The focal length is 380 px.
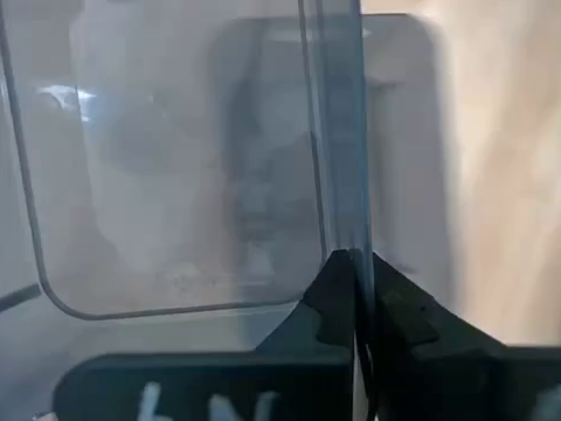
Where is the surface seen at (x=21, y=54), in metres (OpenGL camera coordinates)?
(-0.138, 0.084, -0.214)

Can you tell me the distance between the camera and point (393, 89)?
0.989 feet

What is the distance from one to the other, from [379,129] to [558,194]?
18.5cm

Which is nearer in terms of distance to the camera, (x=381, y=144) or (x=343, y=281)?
(x=343, y=281)

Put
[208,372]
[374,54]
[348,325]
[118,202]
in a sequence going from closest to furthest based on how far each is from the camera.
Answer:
[208,372]
[348,325]
[118,202]
[374,54]

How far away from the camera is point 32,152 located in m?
0.220

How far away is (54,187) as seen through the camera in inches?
8.73

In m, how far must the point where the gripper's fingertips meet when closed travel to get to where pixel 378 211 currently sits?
0.208

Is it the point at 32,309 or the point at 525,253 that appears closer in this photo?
the point at 32,309

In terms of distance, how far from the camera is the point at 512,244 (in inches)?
12.69

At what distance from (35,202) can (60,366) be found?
96 mm

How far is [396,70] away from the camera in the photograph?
0.989ft

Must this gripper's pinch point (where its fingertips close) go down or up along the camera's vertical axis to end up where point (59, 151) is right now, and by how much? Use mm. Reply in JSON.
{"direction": "up", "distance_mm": 52}

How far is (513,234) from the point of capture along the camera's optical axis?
1.057ft

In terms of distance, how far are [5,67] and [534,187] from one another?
397 mm

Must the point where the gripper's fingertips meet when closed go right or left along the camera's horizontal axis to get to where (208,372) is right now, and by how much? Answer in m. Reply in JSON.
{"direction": "left", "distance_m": 0.026}

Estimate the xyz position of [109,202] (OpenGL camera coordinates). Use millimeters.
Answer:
(-96, 4, -223)

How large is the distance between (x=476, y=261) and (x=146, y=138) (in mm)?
279

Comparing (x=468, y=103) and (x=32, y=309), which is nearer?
(x=32, y=309)

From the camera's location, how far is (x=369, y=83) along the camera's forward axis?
29.6cm

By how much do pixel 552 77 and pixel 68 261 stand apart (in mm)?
409

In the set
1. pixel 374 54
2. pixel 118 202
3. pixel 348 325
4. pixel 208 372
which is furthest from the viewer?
pixel 374 54

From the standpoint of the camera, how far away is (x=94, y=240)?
0.738 feet

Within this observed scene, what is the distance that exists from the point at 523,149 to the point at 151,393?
37.3 cm

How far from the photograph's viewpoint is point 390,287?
7.9cm

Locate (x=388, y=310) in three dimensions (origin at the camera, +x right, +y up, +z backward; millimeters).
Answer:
(20, -19, -69)

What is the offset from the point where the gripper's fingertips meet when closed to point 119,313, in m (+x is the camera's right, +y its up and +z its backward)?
(-0.113, -0.041, -0.120)
